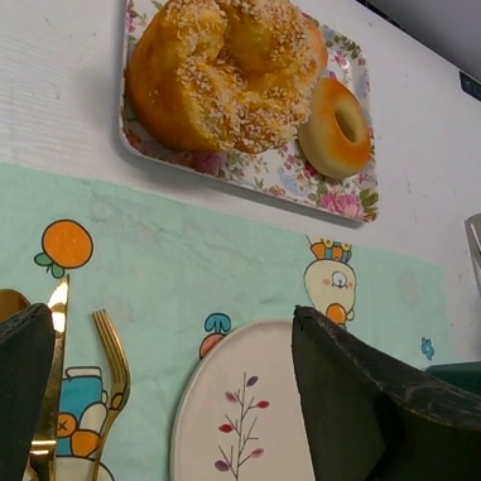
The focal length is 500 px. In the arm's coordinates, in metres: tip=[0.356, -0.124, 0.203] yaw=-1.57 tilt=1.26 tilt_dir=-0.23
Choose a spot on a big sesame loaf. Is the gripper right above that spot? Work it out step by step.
Big sesame loaf: pixel (217, 61)
Where the gripper would land: (4, 365)
Gap right in the picture ≈ 0.101 m
Gap up in the picture ≈ 0.210 m
Picture right, in the arm's axes = (cos(yaw), sin(yaw)) = (cos(-1.57), sin(-1.57)) = (0.001, -1.000)
Picture up, in the arm's axes = (-sin(yaw), cos(yaw)) = (1.000, 0.001)
Move = gap right * picture right + gap up * picture up = 0.101 * (0.001, -1.000) + 0.210 * (1.000, 0.001) = (0.210, -0.101) m
New position = tip + move = (0.356, -0.124) + (0.210, -0.101) = (0.566, -0.225) m
Length of the move = sqrt(0.210^2 + (-0.101)^2) = 0.233 m
Lined up (within 0.02 m)? 0.233 >= 0.02, so no
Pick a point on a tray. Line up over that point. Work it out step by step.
Tray: pixel (280, 178)
Where the gripper would land: (4, 365)
Gap right in the picture ≈ 0.226 m
Gap up in the picture ≈ 0.182 m
Picture right, in the arm's axes = (cos(yaw), sin(yaw)) = (cos(-1.57), sin(-1.57)) = (0.001, -1.000)
Picture up, in the arm's axes = (-sin(yaw), cos(yaw)) = (1.000, 0.001)
Move = gap right * picture right + gap up * picture up = 0.226 * (0.001, -1.000) + 0.182 * (1.000, 0.001) = (0.182, -0.226) m
New position = tip + move = (0.356, -0.124) + (0.182, -0.226) = (0.538, -0.350) m
Length of the move = sqrt(0.182^2 + (-0.226)^2) = 0.290 m
Lined up to begin with (within 0.02 m)? 0.290 >= 0.02, so no
